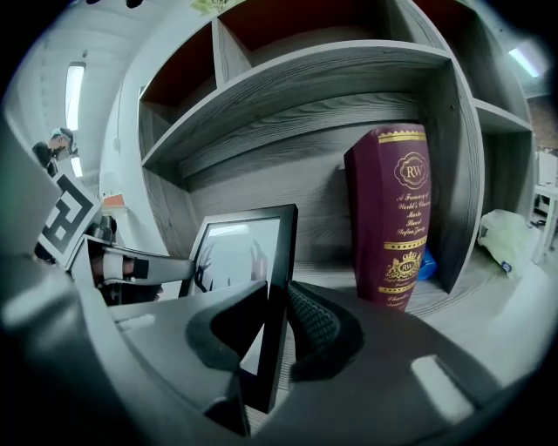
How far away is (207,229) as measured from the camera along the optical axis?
16.3cm

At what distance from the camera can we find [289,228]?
0.129 meters

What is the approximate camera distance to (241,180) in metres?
0.299

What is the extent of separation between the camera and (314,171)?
0.241 metres

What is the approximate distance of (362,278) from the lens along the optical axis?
16.2 cm

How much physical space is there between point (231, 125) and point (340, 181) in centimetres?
23.9

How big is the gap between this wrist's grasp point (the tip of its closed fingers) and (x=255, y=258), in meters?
0.031

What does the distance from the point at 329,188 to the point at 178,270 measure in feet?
0.885

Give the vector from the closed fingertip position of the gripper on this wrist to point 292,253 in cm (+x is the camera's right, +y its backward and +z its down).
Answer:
(1.9, -1.5, -2.3)

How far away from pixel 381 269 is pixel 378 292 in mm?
28

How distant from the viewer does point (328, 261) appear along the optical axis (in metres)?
0.287

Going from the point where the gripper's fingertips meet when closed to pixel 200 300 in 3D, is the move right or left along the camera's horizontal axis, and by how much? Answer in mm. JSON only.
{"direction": "left", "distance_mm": 39}

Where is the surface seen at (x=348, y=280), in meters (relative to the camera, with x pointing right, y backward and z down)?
(0.130, -0.219, 0.114)

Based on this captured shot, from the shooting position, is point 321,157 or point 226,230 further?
point 321,157

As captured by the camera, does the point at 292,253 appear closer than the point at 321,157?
Yes

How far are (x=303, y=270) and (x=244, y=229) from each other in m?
0.192

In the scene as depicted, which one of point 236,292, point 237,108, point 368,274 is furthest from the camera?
point 237,108

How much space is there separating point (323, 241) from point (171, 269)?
0.268 meters

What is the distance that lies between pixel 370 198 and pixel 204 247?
0.633 ft

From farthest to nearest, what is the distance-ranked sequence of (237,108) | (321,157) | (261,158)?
(261,158) → (321,157) → (237,108)

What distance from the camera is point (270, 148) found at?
0.826 feet

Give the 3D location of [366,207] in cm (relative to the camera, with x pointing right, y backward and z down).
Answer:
(9.0, -12.1, -1.3)

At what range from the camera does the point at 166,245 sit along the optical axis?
0.968ft

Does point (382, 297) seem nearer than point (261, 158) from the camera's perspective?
Yes

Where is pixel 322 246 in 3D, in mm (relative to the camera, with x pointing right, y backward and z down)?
(95, -282, 57)

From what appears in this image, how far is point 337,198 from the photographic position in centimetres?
24.2

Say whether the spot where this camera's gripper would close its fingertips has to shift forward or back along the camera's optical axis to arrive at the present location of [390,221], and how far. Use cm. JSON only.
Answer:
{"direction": "back", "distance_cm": 2.7}
